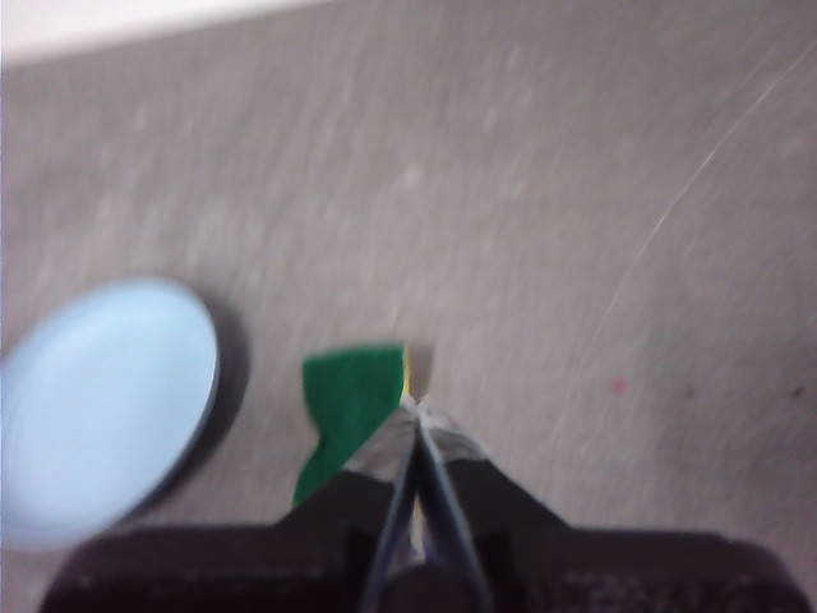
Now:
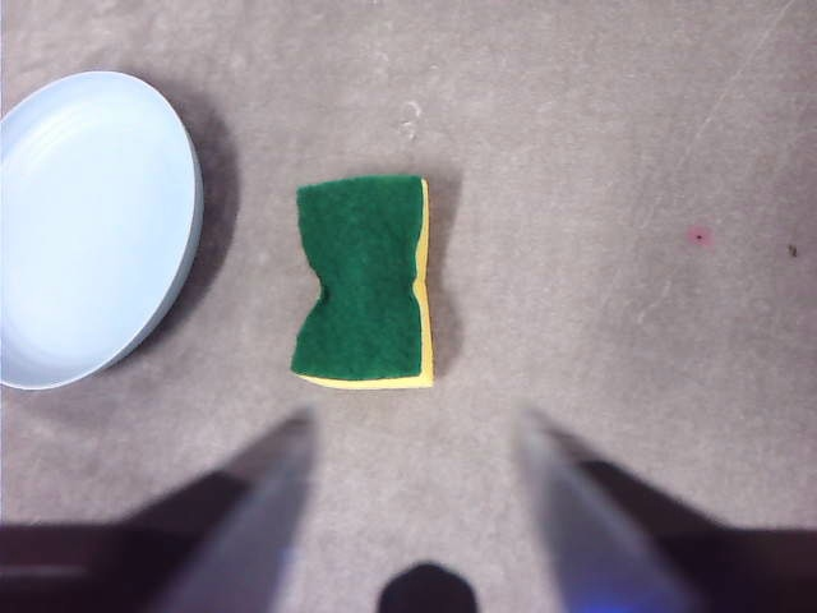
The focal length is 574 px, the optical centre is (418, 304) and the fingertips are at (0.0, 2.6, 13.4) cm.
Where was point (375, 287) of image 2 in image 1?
[365, 432]
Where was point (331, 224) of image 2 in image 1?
[328, 390]
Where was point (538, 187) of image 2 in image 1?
[493, 354]
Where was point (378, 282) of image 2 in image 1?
[368, 428]
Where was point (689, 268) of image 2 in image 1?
[614, 410]
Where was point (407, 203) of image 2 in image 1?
[392, 367]
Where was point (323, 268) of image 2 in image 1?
[321, 423]
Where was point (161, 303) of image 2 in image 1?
[171, 463]
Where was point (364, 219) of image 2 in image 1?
[356, 384]
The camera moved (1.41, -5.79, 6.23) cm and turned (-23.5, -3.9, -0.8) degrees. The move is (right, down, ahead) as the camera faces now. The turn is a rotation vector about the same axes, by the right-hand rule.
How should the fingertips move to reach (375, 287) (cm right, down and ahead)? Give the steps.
Match in image 1: (365, 432)
Lens distortion: small
Without the rotation = (365, 432) rotated by (23.5, 3.9, 0.8) degrees = (405, 193)
Shift in y = 193 - 287 = -94 px
Pixels from centre = 193 - 304 = -111 px
Depth = (focal length · move down - pixels from centre · move ahead) / shift = (574 · (-5.79) - (-111) · 6.23) / (-94) = (-3323.46 - (-691.53)) / (-94) = -2631.93 / (-94) = 28.0 cm
Right of the camera = (x - centre x) · depth / focal length = (375 - 418) · 28.0 / 574 = -2.1 cm
Down from the camera = (y - centre y) · depth / focal length = (287 - 304) · 28.0 / 574 = -0.8 cm
Offset = (right, down, depth) - fingertips = (-2.1, -0.8, 28.0) - (0.0, 2.6, 13.4) = (-2.1, -3.4, 14.6) cm
Is that point where the fingertips would close? no
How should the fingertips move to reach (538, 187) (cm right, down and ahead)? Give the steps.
Match in image 1: (493, 354)
Lens distortion: small
Without the rotation = (493, 354) rotated by (23.5, 3.9, 0.8) degrees = (540, 112)
Shift in y = 112 - 187 = -75 px
Pixels from centre = 112 - 304 = -192 px
Depth = (focal length · move down - pixels from centre · move ahead) / shift = (574 · (-5.79) - (-192) · 6.23) / (-75) = (-3323.46 - (-1196.16)) / (-75) = -2127.3 / (-75) = 28.4 cm
Right of the camera = (x - centre x) · depth / focal length = (538 - 418) · 28.4 / 574 = 5.9 cm
Down from the camera = (y - centre y) · depth / focal length = (187 - 304) · 28.4 / 574 = -5.8 cm
Offset = (right, down, depth) - fingertips = (5.9, -5.8, 28.4) - (0.0, 2.6, 13.4) = (5.9, -8.4, 15.0) cm
Is that point where the fingertips would close? no
